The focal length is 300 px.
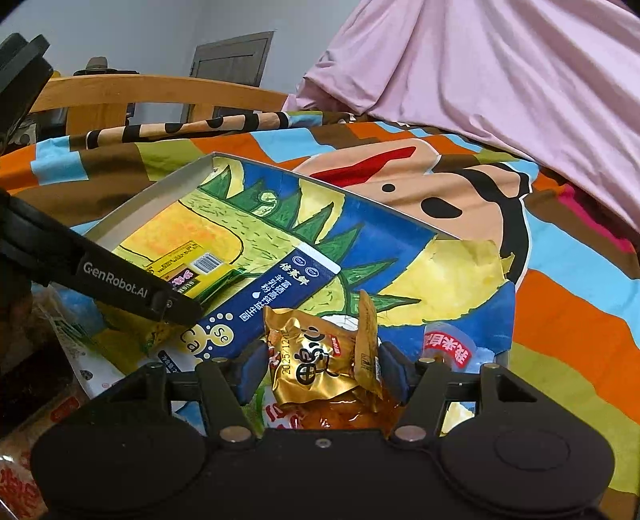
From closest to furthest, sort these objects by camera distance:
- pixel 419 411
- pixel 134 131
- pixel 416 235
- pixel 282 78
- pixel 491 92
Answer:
pixel 419 411, pixel 416 235, pixel 134 131, pixel 491 92, pixel 282 78

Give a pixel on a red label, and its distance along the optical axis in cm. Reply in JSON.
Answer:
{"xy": [448, 348], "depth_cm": 15.6}

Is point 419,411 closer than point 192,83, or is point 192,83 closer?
point 419,411

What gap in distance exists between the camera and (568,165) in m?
0.318

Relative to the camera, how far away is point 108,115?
36.8 cm

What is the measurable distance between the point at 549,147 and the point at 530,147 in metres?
0.037

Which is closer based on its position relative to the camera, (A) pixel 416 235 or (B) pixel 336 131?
(A) pixel 416 235

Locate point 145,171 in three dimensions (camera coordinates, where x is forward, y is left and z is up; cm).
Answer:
(28.9, 20.9, 12.2)

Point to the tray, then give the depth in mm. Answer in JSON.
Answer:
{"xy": [152, 200], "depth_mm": 268}

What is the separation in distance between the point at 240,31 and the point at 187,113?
1262 mm

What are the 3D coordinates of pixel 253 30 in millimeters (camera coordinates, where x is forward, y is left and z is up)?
(1133, 366, 1279)

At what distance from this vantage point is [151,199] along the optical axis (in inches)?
10.52

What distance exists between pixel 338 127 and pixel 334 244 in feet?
0.893

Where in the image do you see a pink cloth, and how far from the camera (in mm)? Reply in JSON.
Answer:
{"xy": [500, 80], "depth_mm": 417}

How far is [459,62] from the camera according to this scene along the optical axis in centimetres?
48.2

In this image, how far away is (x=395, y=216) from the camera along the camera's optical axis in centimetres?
29.0

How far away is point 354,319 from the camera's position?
0.232m

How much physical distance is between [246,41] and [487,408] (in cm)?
175.7

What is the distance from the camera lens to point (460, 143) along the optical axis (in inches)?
15.80

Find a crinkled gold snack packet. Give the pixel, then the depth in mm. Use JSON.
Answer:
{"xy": [320, 356], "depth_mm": 139}

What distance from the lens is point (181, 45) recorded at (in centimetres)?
152.6

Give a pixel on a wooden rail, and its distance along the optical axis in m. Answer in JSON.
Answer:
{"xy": [140, 88], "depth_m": 0.383}
